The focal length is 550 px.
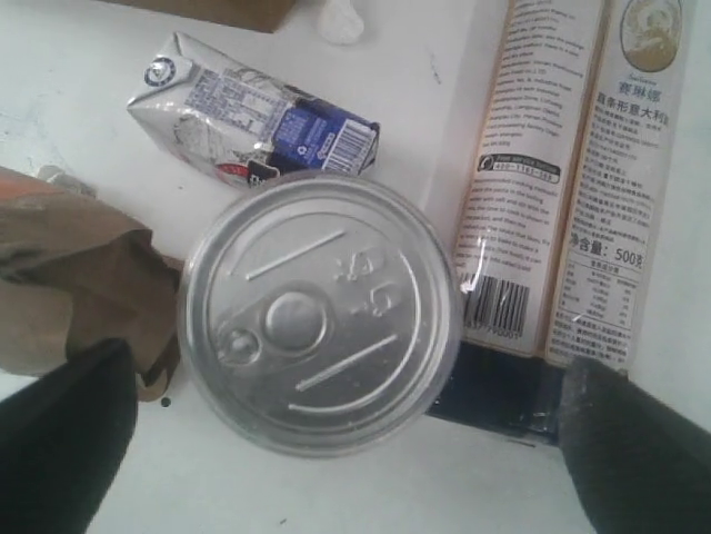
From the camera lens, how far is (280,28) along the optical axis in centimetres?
29.6

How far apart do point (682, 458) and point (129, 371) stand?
0.299 feet

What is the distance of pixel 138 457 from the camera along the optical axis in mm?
100

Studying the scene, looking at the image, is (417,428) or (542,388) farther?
(417,428)

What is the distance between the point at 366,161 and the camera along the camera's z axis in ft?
0.81

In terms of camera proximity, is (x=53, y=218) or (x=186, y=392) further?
(x=186, y=392)

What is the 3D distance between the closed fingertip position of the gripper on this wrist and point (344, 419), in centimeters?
3.0

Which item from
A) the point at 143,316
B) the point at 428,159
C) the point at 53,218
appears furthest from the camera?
the point at 428,159

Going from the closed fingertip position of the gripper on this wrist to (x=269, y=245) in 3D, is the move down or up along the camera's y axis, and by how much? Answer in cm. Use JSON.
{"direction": "up", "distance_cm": 3.2}

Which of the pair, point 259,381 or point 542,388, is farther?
point 259,381

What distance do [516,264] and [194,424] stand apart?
165 millimetres

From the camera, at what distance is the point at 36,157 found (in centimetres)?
28.1

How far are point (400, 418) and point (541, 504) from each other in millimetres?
145

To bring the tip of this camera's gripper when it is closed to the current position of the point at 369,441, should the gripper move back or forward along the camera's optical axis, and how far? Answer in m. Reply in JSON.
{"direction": "forward", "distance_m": 0.026}

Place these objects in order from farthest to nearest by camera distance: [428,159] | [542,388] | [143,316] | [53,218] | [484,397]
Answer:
[428,159] > [484,397] > [143,316] > [53,218] > [542,388]

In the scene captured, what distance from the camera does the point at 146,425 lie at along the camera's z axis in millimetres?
101

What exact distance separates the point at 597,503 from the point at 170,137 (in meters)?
0.21

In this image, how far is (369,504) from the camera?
0.25 metres

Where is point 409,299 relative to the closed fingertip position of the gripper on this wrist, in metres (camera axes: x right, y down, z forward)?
(0.016, -0.017, 0.029)

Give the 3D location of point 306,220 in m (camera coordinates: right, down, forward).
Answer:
(-0.014, -0.006, 0.153)

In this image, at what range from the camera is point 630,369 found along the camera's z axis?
0.869 ft

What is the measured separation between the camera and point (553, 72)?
0.855 feet

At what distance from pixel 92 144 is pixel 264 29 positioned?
10.7 cm

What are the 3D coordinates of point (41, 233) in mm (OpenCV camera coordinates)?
(-77, -3, 135)

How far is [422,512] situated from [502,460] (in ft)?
0.14

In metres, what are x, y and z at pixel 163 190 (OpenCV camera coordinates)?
(-0.097, -0.027, 0.279)

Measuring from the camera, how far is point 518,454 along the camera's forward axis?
0.837ft
